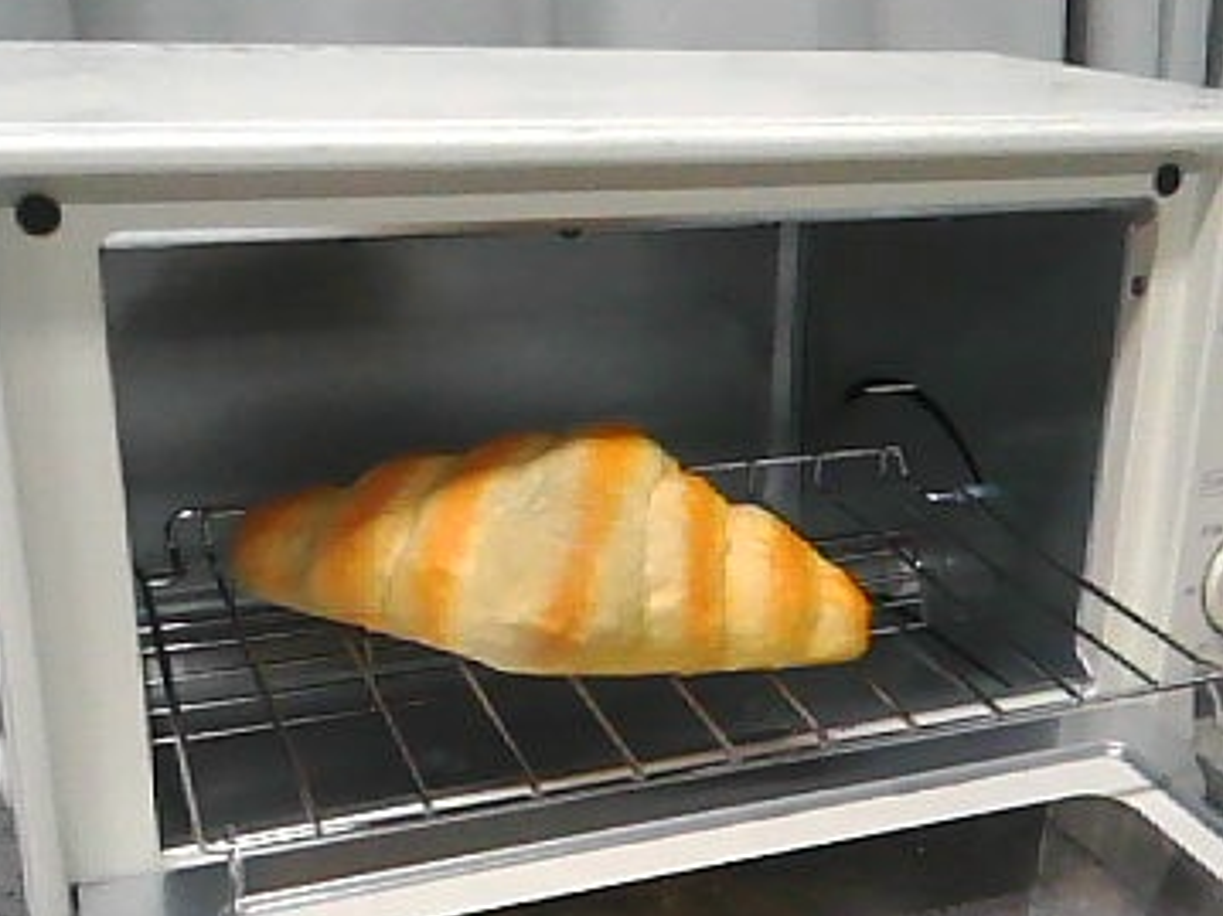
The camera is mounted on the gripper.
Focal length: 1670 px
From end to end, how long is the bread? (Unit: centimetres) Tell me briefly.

Roughly 14.6 cm.

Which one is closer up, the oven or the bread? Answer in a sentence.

The bread is in front.

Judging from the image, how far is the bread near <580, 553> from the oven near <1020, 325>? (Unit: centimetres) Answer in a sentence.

That's roughly 18.3 cm.

